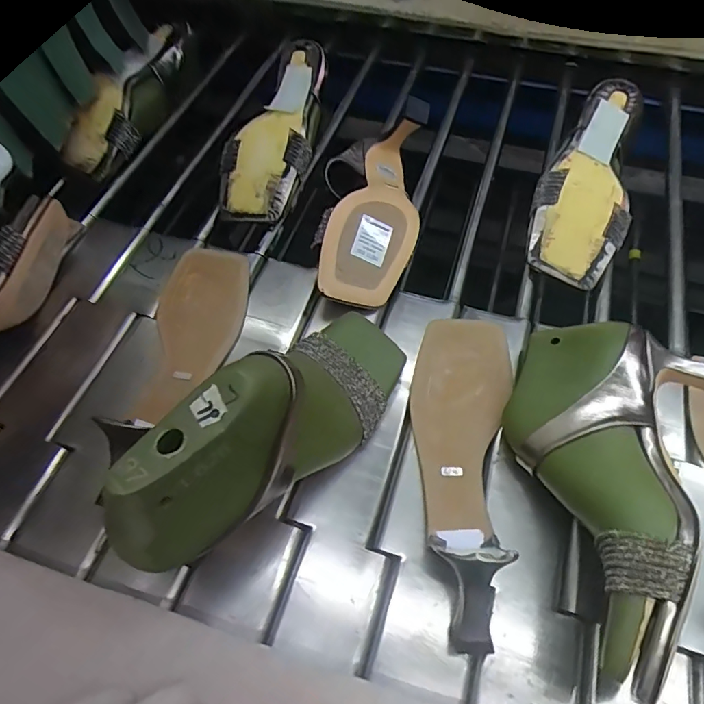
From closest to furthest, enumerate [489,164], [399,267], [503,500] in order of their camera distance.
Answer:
1. [503,500]
2. [399,267]
3. [489,164]

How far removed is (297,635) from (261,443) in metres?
0.133

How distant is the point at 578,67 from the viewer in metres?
0.635

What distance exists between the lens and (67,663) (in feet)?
0.874

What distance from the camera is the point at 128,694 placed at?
242 millimetres

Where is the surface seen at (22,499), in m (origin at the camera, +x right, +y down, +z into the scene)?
(-0.240, 0.108, 0.359)

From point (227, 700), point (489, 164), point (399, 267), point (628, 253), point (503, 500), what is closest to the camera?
point (227, 700)

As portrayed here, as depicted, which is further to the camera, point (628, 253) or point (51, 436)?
point (628, 253)

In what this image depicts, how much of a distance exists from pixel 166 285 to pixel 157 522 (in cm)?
26.9

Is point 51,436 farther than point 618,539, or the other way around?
point 51,436

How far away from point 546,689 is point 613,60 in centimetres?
69.5

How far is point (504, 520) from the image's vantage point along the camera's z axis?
34.8cm

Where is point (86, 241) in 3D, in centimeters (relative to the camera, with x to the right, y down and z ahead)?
(-27.0, -11.3, 50.1)

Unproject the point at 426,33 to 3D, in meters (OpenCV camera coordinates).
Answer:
(0.101, -0.429, 0.664)

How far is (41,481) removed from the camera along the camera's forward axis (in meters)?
0.363

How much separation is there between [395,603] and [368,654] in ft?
0.109

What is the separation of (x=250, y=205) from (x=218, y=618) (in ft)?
1.166

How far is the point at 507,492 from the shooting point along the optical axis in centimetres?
36.0

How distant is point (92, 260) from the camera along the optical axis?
0.516 metres

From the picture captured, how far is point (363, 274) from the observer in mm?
427

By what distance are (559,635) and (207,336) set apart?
34.4 centimetres

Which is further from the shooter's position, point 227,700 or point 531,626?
point 531,626

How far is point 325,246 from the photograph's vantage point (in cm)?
42.4
